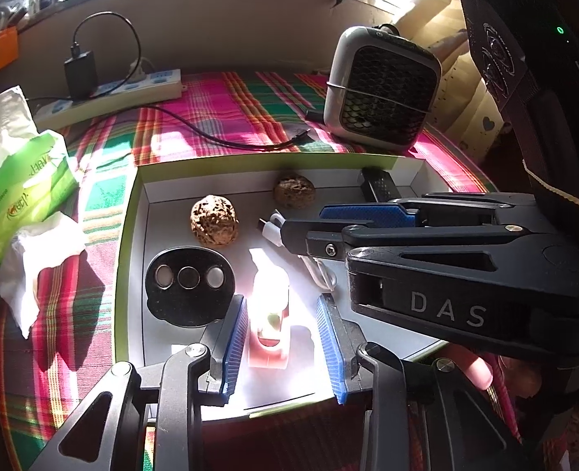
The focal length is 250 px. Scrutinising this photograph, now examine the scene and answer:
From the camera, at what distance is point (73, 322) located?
0.102 m

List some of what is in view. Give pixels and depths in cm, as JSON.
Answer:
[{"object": "small pink bottle", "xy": [269, 323], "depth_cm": 10.8}]

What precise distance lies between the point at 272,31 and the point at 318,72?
0.443ft

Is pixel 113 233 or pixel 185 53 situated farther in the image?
pixel 185 53

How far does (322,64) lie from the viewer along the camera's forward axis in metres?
0.469

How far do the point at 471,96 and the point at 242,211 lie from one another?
0.736 metres

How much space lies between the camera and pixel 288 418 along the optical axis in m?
0.100

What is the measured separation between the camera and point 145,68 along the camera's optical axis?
0.928 feet

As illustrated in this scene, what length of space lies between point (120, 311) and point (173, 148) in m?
0.169

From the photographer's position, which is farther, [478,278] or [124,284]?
[124,284]

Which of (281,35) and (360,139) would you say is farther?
(281,35)

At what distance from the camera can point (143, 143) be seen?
0.208m

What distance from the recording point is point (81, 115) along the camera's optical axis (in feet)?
0.741

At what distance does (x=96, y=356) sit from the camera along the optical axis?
0.096 metres

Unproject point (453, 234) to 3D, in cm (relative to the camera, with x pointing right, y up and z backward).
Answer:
(5.1, 0.0, -6.7)

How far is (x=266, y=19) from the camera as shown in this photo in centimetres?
36.0

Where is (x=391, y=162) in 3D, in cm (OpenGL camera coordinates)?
(8.9, 6.3, -20.1)
